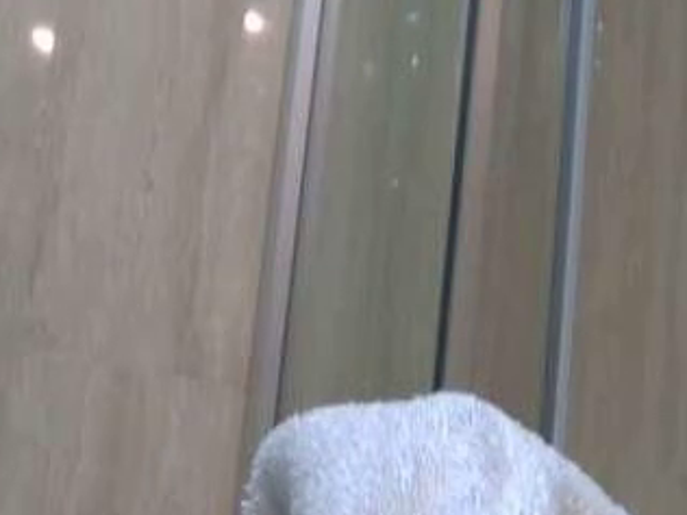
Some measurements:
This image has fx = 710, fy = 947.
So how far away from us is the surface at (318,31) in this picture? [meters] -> 0.881
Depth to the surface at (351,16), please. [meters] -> 0.903
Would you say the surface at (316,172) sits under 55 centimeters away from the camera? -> no
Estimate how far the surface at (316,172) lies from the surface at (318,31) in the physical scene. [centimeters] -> 13.6
